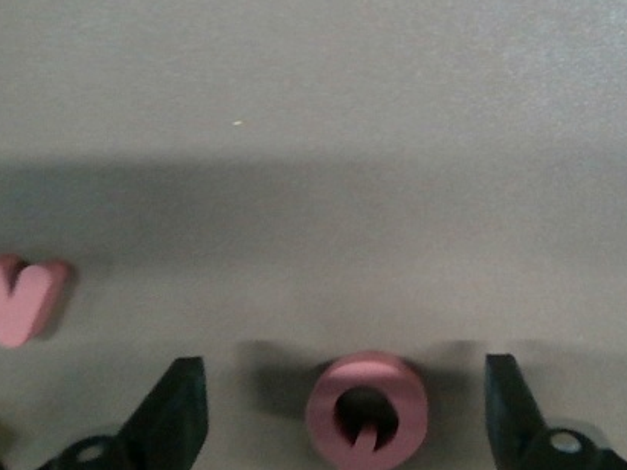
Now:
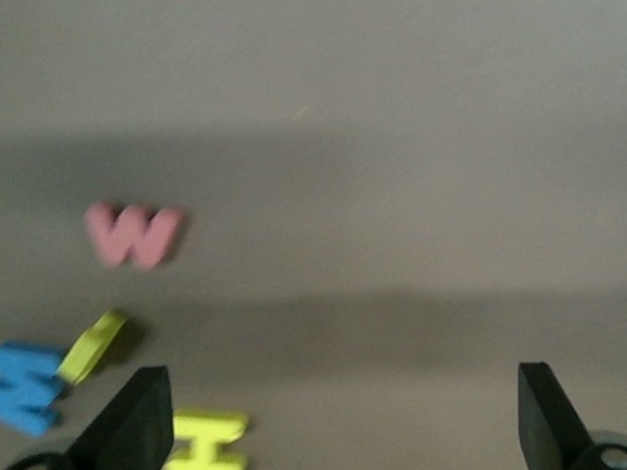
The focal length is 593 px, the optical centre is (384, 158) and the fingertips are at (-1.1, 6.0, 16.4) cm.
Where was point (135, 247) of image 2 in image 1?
out of view
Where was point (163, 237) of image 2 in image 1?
[35, 302]
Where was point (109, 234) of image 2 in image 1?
out of view
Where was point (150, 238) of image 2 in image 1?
[15, 304]
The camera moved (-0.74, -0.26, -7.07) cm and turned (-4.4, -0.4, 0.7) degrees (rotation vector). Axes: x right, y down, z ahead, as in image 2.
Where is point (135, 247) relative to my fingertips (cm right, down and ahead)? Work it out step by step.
Match in image 1: out of view, so can't triangulate
Depth ~ 23.6 cm
Right of the camera = (x - centre x) * depth / focal length = (135 - 384) * 23.6 / 593 = -9.9 cm
Down from the camera = (y - centre y) * depth / focal length = (247 - 158) * 23.6 / 593 = 3.5 cm
From the fingertips = (right, down, depth) - fingertips = (-9.9, 3.5, 23.6) - (-1.1, 6.0, 16.4) = (-8.8, -2.5, 7.2) cm
Would the fingertips close on that exact spot? no
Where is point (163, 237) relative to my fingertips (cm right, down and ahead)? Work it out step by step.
Match in image 1: (35, 302)
Lens distortion: small
Corrected for the turn = (35, 302) rotated by (4.4, 0.4, -0.7) degrees = (47, 258)
Parallax in x = 47 - 163 = -116 px
Pixels from centre = 47 - 384 = -337 px
Depth = (focal length * move right - pixels from centre * move ahead) / parallax = (593 * (-0.74) - (-337) * (-7.07)) / (-116) = (-438.82 - 2382.59) / (-116) = -2821.41 / (-116) = 24.3 cm
Right of the camera = (x - centre x) * depth / focal length = (163 - 384) * 24.3 / 593 = -9.1 cm
Down from the camera = (y - centre y) * depth / focal length = (237 - 158) * 24.3 / 593 = 3.2 cm
From the fingertips = (right, down, depth) - fingertips = (-9.1, 3.2, 24.3) - (-1.1, 6.0, 16.4) = (-8.0, -2.8, 7.9) cm
Would the fingertips close on that exact spot? no
